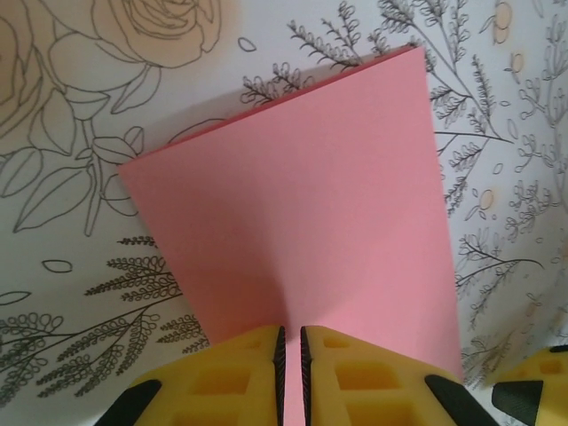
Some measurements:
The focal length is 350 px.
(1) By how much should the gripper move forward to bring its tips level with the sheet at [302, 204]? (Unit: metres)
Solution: About 0.020 m.
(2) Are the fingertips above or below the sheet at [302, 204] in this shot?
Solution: Below.
